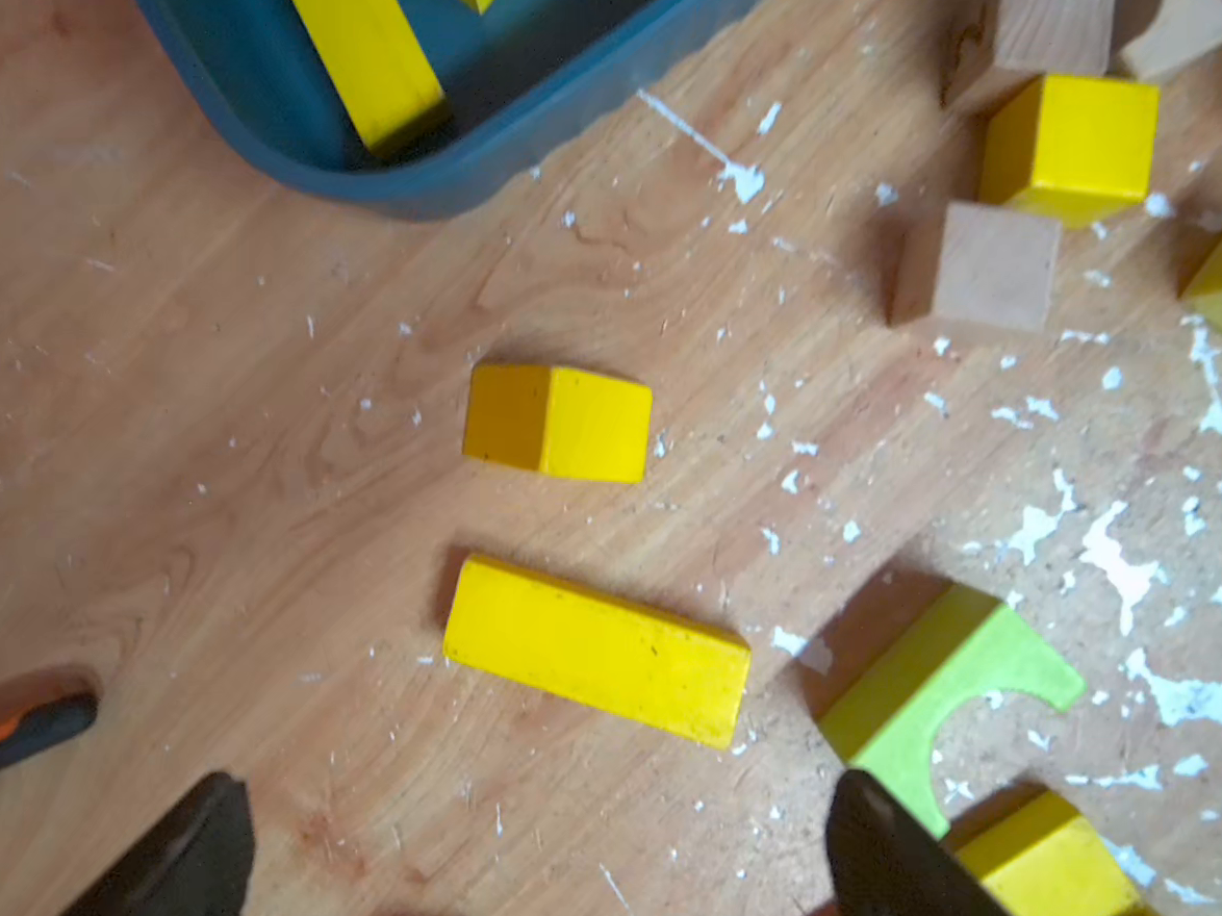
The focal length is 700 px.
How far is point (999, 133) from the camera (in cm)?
20.8
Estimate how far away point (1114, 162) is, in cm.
18.6
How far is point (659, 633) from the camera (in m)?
0.21
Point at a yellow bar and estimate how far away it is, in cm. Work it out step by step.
Location: (650, 666)
Opposite edges: (453, 601), (741, 696)
Size in the image = √((741 - 453)² + (696 - 601)²) = 303 px
Actual size ≈ 8.9 cm
Depth = focal length × actual size / size in the image = 700 × 8.9 / 303 = 20.6 cm
